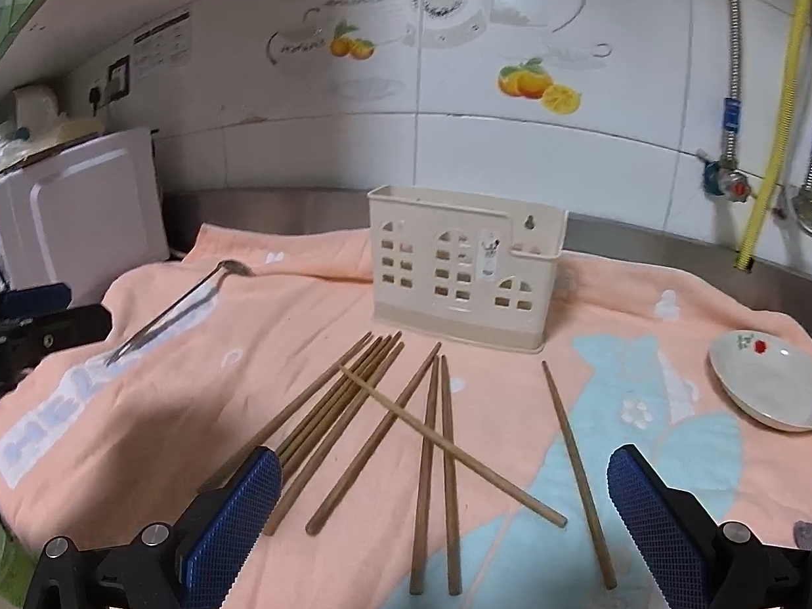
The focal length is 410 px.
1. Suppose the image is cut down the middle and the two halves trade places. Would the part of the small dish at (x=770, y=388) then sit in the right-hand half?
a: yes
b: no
b
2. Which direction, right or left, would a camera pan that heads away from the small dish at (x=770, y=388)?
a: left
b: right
a
